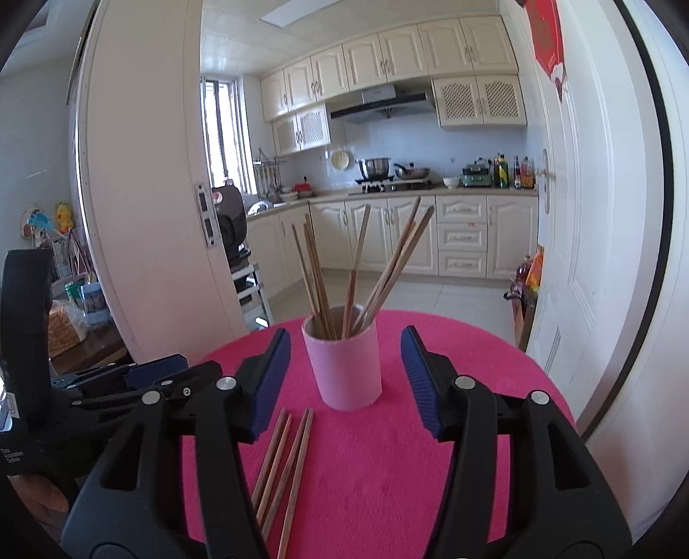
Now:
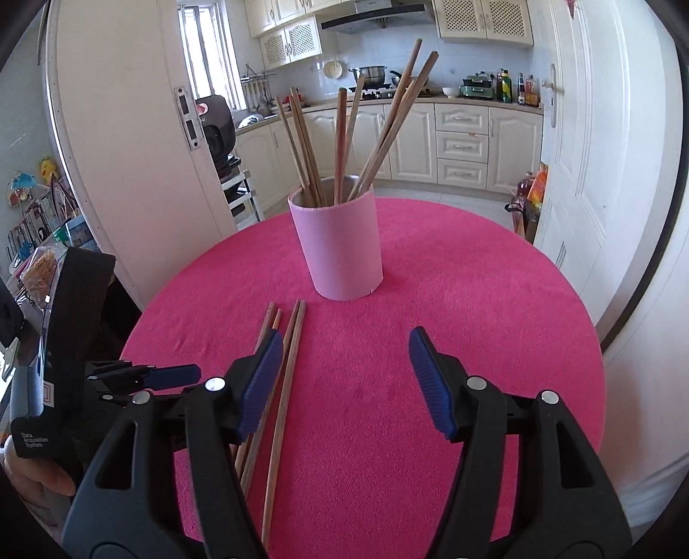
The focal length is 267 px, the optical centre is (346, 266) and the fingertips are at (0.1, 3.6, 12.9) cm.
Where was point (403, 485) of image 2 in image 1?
[393, 555]
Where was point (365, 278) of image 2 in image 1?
[366, 392]
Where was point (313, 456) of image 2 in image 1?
[318, 533]
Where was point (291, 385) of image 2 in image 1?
[300, 480]
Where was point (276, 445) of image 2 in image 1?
[287, 526]
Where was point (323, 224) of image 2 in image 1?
[331, 354]
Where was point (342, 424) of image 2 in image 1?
[343, 510]
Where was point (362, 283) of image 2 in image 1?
[363, 396]
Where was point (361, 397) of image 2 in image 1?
[360, 490]
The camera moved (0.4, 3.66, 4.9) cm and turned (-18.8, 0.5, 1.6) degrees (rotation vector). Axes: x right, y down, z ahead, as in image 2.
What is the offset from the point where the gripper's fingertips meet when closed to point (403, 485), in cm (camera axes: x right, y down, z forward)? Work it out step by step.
In image 1: (393, 555)
Lens distortion: too large to triangulate
Depth: about 12.8 cm
Right of the camera: about 3.8 cm
Down from the camera: about 14.5 cm
From the fingertips = (right, down, depth) - fingertips = (3.8, 14.5, 12.8) - (0.1, 3.6, 12.9) = (3.7, 10.9, -0.1) cm
Is that point where the fingertips would close? no
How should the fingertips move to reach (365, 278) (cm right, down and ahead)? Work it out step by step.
In image 1: (366, 392)
Lens distortion: too large to triangulate
Depth: about 27.2 cm
Right of the camera = (x - centre x) * depth / focal length = (365 - 346) * 27.2 / 267 = 1.9 cm
Down from the camera = (y - centre y) * depth / focal length = (278 - 266) * 27.2 / 267 = 1.2 cm
From the fingertips = (right, down, depth) - fingertips = (1.9, 1.2, 27.2) - (0.1, 3.6, 12.9) = (1.8, -2.4, 14.3) cm
Is that point where the fingertips would close? no
